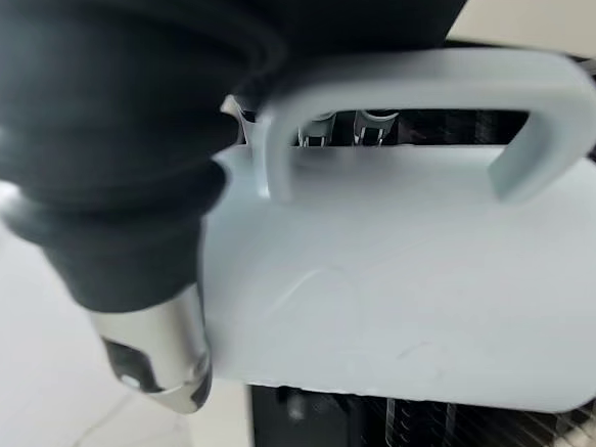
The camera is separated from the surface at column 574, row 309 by 9.4cm.
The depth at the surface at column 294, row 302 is 10.0cm.
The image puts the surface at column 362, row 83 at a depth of 6.6cm.
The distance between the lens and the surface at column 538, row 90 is 6.3cm.
